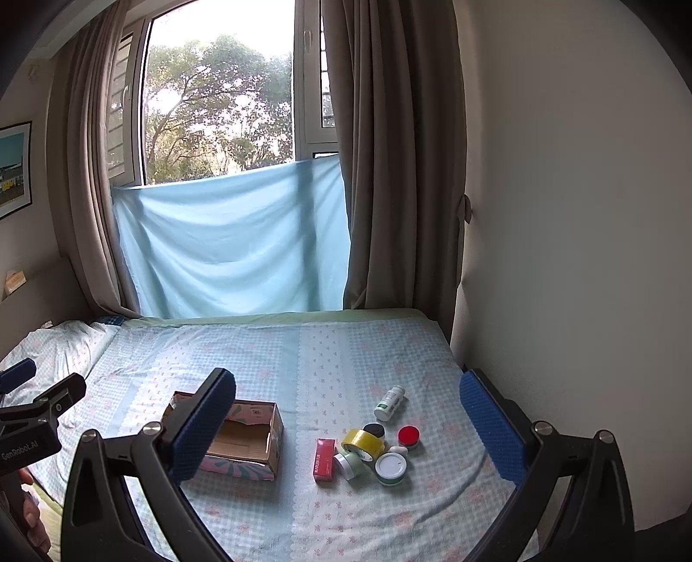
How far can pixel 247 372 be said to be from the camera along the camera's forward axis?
82.7 centimetres

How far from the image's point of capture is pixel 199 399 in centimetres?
8.2

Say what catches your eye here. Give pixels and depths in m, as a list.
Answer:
- small pale green jar (348, 465): 0.499 m
- light blue sheet (234, 247): 1.188 m
- white pill bottle (390, 403): 0.661 m
- white-lidded tub (390, 469): 0.488 m
- red carton (325, 459): 0.531 m
- red-lidded jar (409, 435): 0.574 m

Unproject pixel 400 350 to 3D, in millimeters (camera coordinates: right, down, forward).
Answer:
(189, 189, 900)

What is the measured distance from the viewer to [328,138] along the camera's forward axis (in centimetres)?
100.8

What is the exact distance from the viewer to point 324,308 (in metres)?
1.387

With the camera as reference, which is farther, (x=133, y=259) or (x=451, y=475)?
(x=133, y=259)

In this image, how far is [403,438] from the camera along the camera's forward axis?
571mm

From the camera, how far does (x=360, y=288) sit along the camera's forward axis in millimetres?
1138

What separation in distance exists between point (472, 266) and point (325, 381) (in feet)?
2.310

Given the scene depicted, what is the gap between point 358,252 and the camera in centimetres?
103.5

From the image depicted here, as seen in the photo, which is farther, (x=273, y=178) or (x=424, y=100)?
(x=273, y=178)

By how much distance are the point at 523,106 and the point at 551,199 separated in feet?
0.984

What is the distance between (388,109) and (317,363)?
0.920 meters

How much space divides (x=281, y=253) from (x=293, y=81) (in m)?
0.826

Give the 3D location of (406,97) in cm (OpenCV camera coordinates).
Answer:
(21.6, -71.3, 73.8)

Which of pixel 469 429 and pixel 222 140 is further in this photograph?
pixel 222 140

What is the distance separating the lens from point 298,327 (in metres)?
1.030
